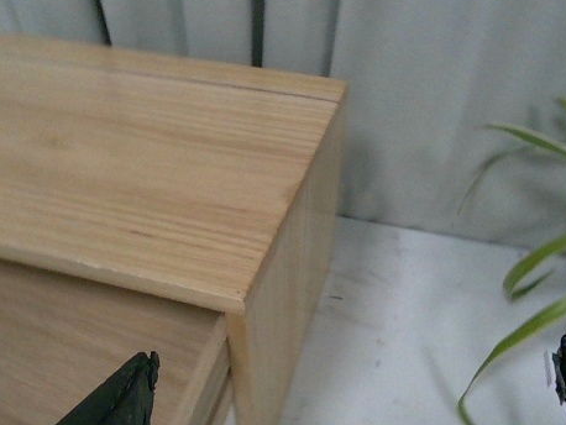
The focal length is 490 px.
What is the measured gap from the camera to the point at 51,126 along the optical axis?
352 mm

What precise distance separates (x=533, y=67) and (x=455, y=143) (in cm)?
10.3

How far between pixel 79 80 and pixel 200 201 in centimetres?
20.3

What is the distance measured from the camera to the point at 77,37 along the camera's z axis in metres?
0.541

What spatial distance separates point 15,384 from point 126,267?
4.90 inches

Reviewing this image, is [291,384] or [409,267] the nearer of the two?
[291,384]

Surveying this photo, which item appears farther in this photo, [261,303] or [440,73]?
[440,73]

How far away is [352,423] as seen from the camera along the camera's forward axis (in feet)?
1.356

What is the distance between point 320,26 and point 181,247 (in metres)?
0.296

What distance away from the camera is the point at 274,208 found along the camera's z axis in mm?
286

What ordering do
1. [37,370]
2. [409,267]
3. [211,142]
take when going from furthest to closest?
[409,267], [211,142], [37,370]

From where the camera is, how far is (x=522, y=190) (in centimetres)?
53.3

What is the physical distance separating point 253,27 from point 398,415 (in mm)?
388

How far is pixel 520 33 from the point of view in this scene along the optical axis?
43.1 centimetres

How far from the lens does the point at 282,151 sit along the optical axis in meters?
0.338

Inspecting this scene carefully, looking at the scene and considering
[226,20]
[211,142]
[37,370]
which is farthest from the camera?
[226,20]

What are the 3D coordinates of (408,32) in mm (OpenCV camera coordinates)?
(114, -162, 452)

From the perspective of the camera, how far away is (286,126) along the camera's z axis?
1.200ft

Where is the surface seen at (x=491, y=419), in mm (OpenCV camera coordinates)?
(185, 184, 419)

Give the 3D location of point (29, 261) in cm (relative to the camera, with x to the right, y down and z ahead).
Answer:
(-13.0, 2.5, 25.4)

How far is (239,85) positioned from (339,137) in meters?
0.096

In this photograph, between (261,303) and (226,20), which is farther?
(226,20)

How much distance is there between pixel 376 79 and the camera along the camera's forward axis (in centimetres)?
48.9
